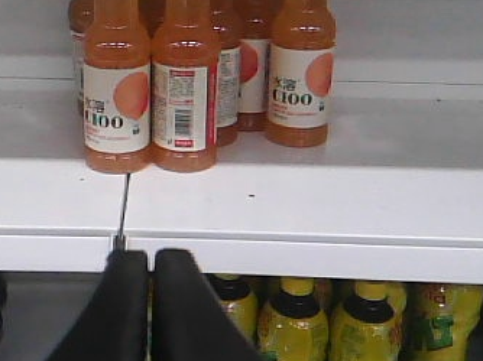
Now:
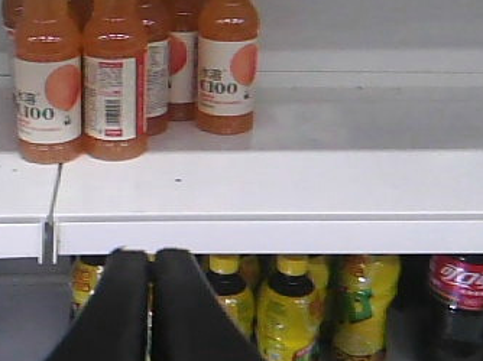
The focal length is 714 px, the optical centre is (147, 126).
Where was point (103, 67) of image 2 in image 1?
[174, 75]
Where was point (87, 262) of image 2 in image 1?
hidden
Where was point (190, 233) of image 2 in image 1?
[260, 253]
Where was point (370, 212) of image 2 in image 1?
[459, 238]
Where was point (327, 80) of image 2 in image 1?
[406, 90]
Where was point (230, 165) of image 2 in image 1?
[304, 180]
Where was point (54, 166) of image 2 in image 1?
[122, 176]
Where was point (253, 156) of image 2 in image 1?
[329, 172]
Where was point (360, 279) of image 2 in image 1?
[440, 305]
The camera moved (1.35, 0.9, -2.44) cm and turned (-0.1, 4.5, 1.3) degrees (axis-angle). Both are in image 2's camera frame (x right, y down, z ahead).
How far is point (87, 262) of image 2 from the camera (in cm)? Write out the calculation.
In image 1: hidden, so can't triangulate
Depth ≈ 75.7 cm
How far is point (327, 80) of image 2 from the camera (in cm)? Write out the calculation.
In image 1: (406, 90)
Lens distortion: small
Corrected for the turn = (406, 90) rotated by (0.1, -4.5, -1.3) degrees = (343, 85)
Parallax in x = 343 - 327 = 16 px
Pixels from centre = 343 - 147 = 196 px
Depth = (focal length * move right - pixels from centre * move ahead) / parallax = (714 * 1.35 - 196 * (-2.44)) / 16 = (963.9 - (-478.24)) / 16 = 1442.14 / 16 = 90.1 cm
